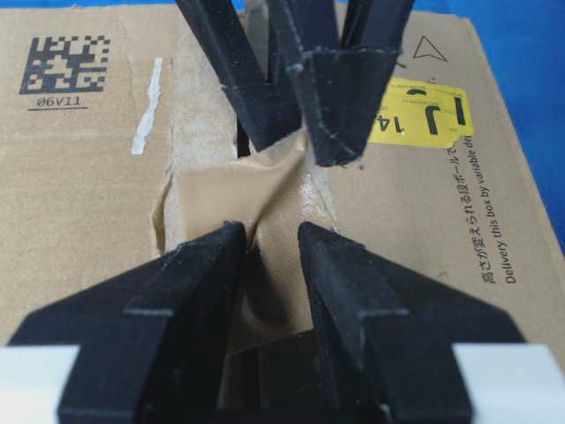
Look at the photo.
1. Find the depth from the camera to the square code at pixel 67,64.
216 millimetres
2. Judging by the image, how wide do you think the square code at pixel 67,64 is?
32 millimetres
